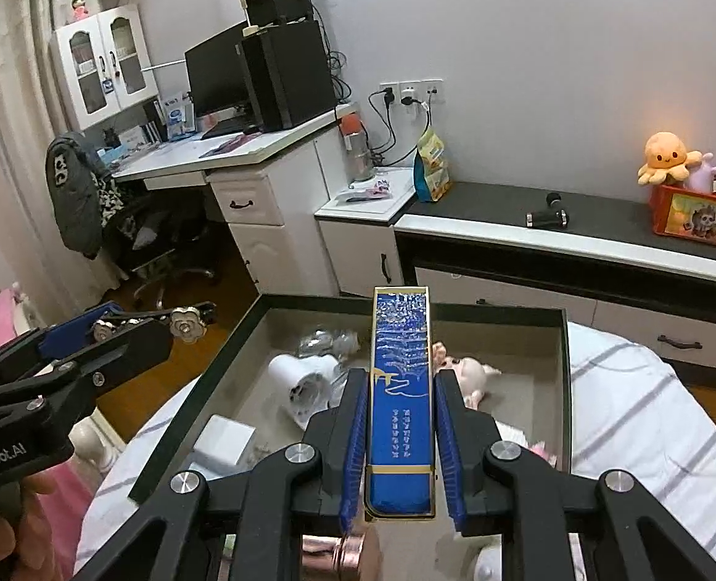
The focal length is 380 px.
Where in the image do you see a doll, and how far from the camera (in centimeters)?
[472,373], 25.4 centimeters

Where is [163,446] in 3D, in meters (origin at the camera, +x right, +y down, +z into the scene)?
(-0.151, 0.117, 0.245)

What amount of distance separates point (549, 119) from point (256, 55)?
3.169 feet

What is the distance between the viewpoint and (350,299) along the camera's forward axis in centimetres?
32.8

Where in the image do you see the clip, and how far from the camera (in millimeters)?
[188, 323], 144 millimeters

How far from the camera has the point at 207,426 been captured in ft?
0.938

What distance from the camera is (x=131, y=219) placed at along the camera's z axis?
1.572 metres

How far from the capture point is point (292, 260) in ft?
4.159

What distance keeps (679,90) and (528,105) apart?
50.6cm

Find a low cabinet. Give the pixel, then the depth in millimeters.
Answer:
(580, 246), 864 millimeters

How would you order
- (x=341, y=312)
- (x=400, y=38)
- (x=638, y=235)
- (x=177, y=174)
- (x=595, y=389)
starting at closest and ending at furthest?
(x=595, y=389), (x=341, y=312), (x=638, y=235), (x=400, y=38), (x=177, y=174)

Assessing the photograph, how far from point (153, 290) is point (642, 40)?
2495 millimetres

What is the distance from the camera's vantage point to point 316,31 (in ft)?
3.656

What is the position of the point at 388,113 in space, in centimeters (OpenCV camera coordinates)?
(10.2, -65.0, 128.9)

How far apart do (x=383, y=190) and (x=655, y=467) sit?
1.160m

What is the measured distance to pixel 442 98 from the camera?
115.8 cm

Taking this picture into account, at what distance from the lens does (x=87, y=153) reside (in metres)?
1.389

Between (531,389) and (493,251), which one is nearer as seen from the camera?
(531,389)

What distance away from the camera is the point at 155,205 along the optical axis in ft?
5.541

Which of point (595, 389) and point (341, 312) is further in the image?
point (341, 312)
